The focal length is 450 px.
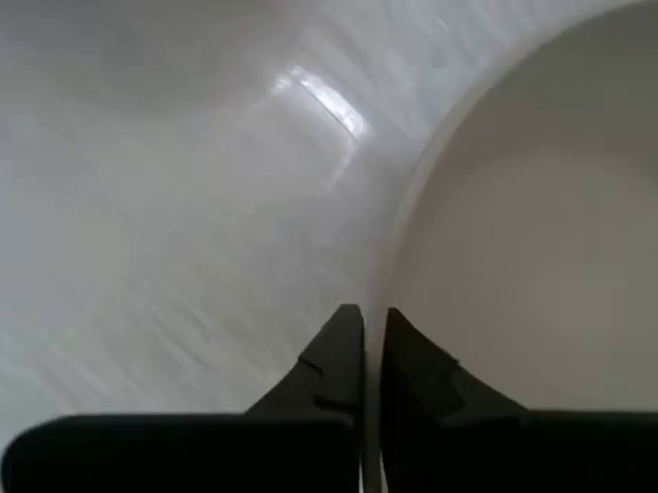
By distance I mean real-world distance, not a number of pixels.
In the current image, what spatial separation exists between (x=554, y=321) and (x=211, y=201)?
0.354 ft

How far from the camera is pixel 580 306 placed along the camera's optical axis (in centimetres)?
13.2

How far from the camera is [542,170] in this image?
0.420 ft

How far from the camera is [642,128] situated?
127 millimetres

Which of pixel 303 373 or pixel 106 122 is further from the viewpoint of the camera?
pixel 106 122

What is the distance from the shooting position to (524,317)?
130mm

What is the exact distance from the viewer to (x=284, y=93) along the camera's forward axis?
134mm

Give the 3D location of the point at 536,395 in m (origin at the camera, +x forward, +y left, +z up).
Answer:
(0.130, -0.061, -0.044)

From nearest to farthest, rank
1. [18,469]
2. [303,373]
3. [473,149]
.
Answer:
1. [18,469]
2. [303,373]
3. [473,149]

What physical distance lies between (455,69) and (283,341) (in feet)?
0.322

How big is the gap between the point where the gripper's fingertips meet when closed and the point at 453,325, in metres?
0.032

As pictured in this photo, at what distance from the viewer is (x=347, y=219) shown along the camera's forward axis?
13.5 cm

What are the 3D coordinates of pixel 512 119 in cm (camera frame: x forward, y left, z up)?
(12.1, -4.9, 3.4)

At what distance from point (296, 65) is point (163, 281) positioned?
3.02 inches

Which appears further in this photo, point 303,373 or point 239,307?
point 239,307

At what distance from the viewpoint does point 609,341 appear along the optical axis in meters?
0.134

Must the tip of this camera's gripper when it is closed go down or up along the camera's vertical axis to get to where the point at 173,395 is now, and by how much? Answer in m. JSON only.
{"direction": "down", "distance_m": 0.026}

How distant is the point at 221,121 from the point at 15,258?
0.075 metres

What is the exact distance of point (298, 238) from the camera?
0.440 ft

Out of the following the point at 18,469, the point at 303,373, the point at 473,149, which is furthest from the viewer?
the point at 473,149

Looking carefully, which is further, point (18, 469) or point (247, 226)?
point (247, 226)

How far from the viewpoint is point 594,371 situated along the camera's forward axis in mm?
133

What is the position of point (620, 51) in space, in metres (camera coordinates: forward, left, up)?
(0.116, -0.076, 0.051)

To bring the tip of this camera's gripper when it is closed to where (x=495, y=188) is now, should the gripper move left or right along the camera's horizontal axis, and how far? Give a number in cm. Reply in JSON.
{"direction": "right", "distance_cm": 3.9}

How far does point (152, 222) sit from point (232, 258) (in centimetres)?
2.6

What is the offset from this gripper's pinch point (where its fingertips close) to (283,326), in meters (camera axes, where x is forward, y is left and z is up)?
(0.025, 0.022, -0.005)

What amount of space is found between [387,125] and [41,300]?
0.117 m
